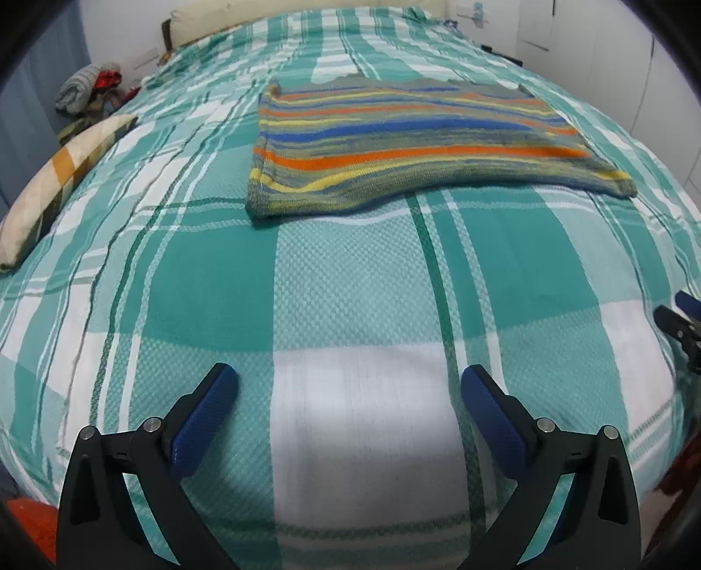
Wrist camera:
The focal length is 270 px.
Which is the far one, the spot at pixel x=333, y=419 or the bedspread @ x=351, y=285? the bedspread @ x=351, y=285
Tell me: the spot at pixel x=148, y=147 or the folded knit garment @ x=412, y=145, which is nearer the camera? the folded knit garment @ x=412, y=145
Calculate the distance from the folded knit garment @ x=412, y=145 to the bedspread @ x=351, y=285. ~12.9 centimeters
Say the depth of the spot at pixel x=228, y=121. ~24.1 centimeters
